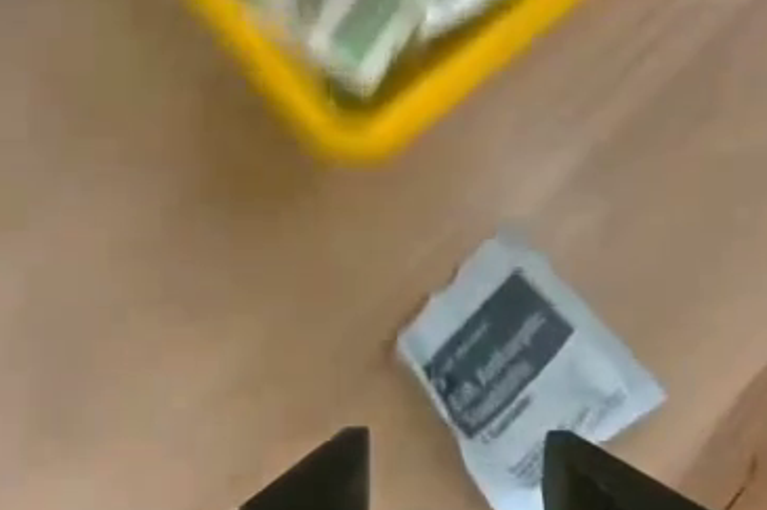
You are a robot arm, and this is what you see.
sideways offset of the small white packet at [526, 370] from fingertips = right 2 centimetres
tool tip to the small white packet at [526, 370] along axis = 5 centimetres
